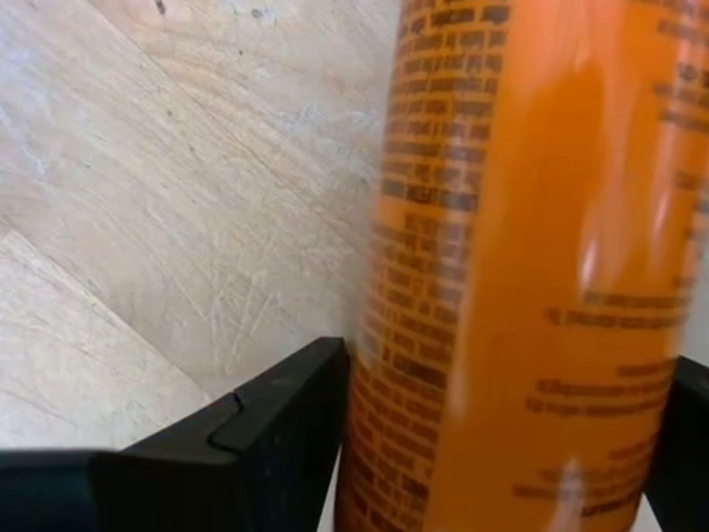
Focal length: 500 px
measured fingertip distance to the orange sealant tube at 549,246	2.0 inches
